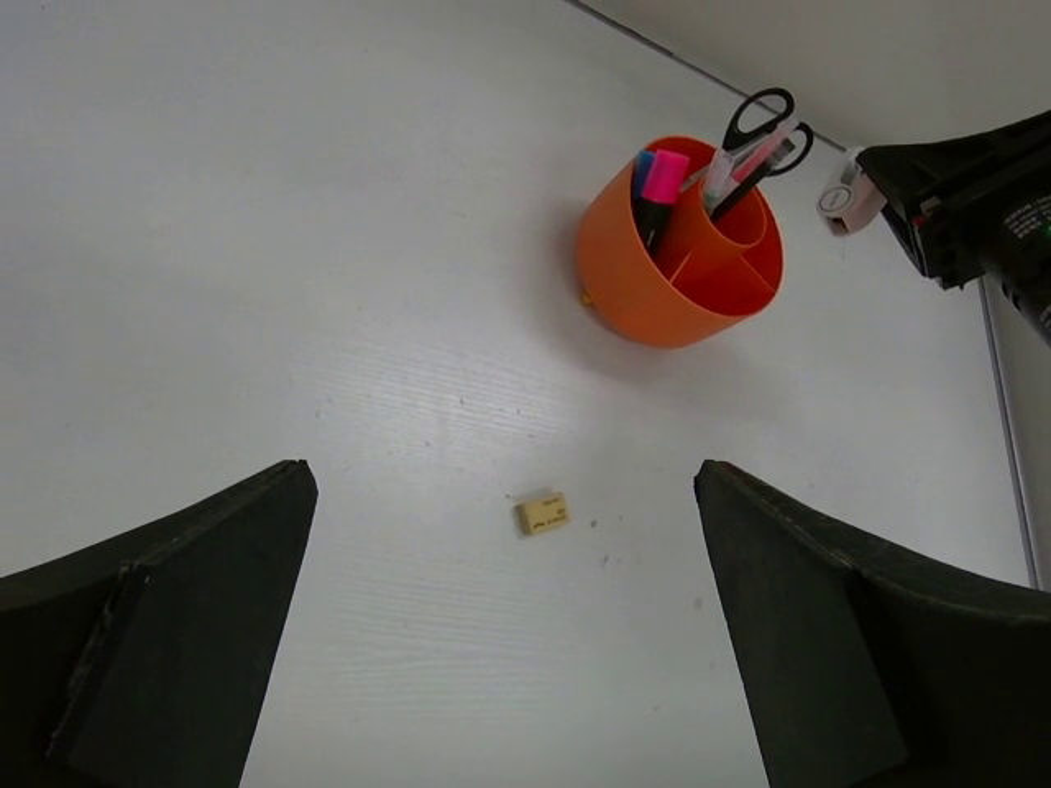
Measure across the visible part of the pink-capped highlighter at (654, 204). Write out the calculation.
Physical size ≈ 6.0 cm
Opposite edges: (641, 238), (675, 152)
Apparent size = √((675 - 641)² + (238 - 152)²) = 92 px
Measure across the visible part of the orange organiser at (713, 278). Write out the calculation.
Physical size ≈ 16.2 cm
Opposite edges: (576, 238), (779, 285)
Apparent size = √((779 - 576)² + (285 - 238)²) = 208 px
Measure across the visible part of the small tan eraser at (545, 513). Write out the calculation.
Physical size ≈ 3.4 cm
Opposite edges: (521, 521), (567, 507)
Apparent size = √((567 - 521)² + (521 - 507)²) = 48 px
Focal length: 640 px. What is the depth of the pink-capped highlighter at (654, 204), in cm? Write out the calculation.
Distance from the camera = focal length · physical size / apparent size = 640 · 6.0 / 92 = 41.7 cm
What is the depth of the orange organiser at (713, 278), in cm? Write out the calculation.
Distance from the camera = focal length · physical size / apparent size = 640 · 16.2 / 208 = 49.8 cm
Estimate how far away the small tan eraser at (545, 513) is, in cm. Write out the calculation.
Distance from the camera = focal length · physical size / apparent size = 640 · 3.4 / 48 = 45.3 cm
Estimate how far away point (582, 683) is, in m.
0.432
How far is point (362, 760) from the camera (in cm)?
36.0
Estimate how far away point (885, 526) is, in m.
0.615
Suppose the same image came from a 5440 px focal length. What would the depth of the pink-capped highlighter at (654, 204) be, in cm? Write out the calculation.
Distance from the camera = focal length · physical size / apparent size = 5440 · 6.0 / 92 = 354.8 cm
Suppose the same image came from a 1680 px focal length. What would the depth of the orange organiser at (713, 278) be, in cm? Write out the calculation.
Distance from the camera = focal length · physical size / apparent size = 1680 · 16.2 / 208 = 130.8 cm
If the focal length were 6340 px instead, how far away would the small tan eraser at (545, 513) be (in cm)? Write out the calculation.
Distance from the camera = focal length · physical size / apparent size = 6340 · 3.4 / 48 = 449.1 cm
